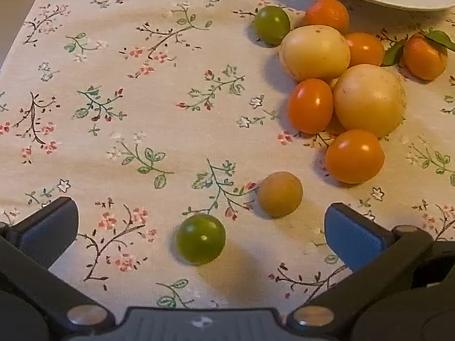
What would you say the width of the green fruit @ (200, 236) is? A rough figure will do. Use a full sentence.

The green fruit @ (200, 236) measures 3 centimeters across.

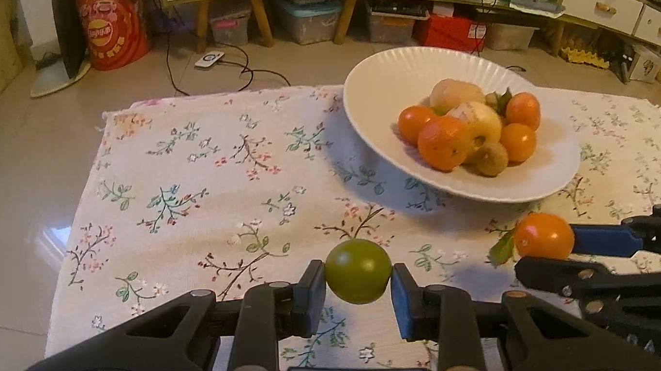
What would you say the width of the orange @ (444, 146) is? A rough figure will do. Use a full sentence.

The orange @ (444, 146) measures 4 centimeters across.

